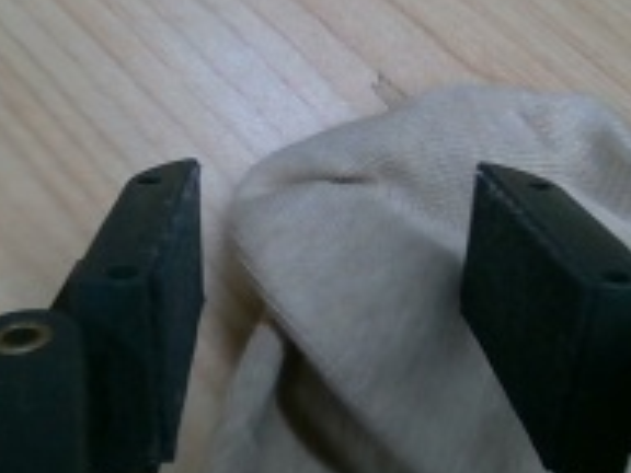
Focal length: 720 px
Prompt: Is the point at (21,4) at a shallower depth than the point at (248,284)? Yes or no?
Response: No

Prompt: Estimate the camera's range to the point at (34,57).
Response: The point at (34,57) sits 13.4 centimetres from the camera.

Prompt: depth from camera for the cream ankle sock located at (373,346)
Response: The distance from the camera to the cream ankle sock located at (373,346) is 9.6 centimetres.

